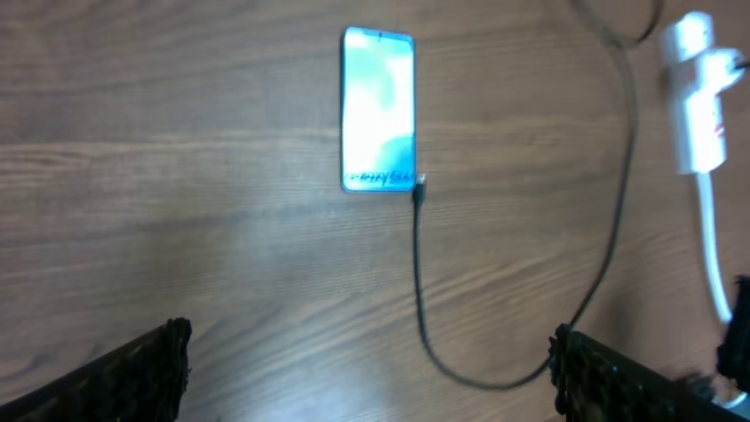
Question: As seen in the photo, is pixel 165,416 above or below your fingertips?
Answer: Below.

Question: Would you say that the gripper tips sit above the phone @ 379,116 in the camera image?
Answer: No.

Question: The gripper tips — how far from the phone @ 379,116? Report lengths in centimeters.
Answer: 30.8 cm.

